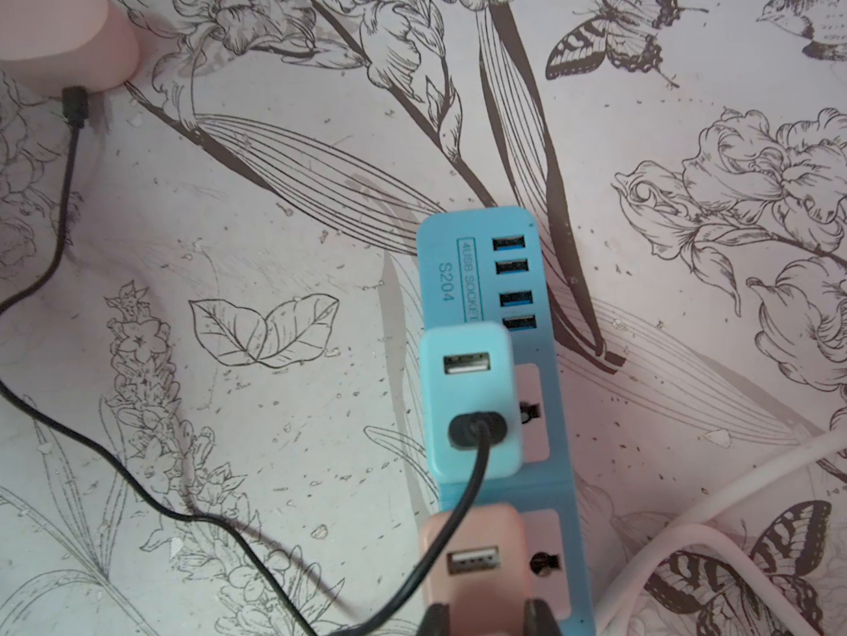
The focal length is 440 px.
Rotate the picture 90 degrees anticlockwise: which edge, top or bottom, is the pink charger at 62,42 now closer to?
Answer: bottom
If the arm must stay on the far side of the blue power strip at 481,264 from the pink charger at 62,42, which side of the blue power strip at 481,264 should it be on, left or right?
Answer: right
